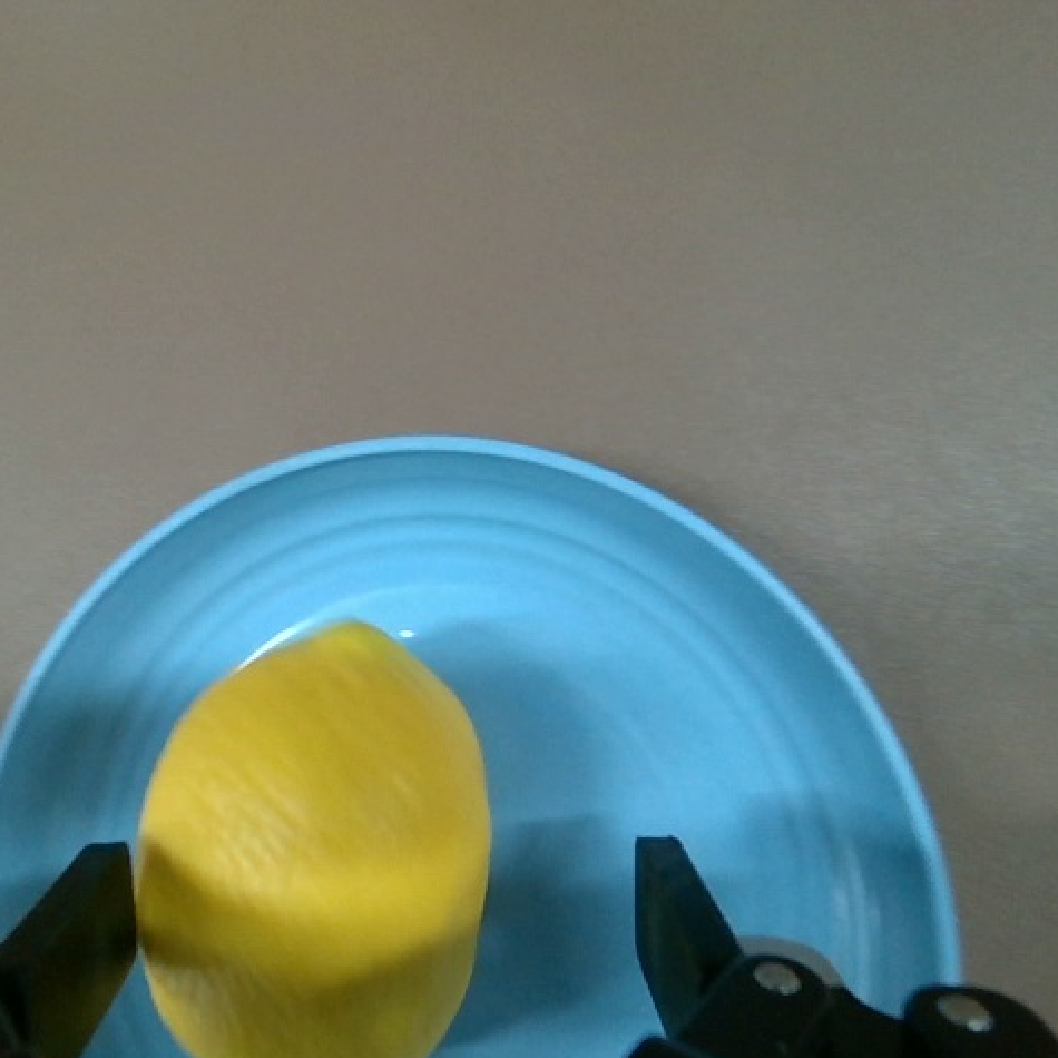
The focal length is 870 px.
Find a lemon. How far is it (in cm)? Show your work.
Location: (317, 836)
Opposite edges: (136, 845), (491, 845)
Apparent span = 491 − 136 = 355 px
True span ≈ 6.0 cm
Distance = focal length × true span ÷ apparent span = 870 × 6.0 ÷ 355 = 14.7 cm
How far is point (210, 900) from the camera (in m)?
0.135
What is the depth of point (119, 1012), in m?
0.181
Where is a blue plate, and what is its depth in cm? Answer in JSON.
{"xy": [664, 671], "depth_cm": 17.3}
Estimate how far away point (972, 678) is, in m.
0.175
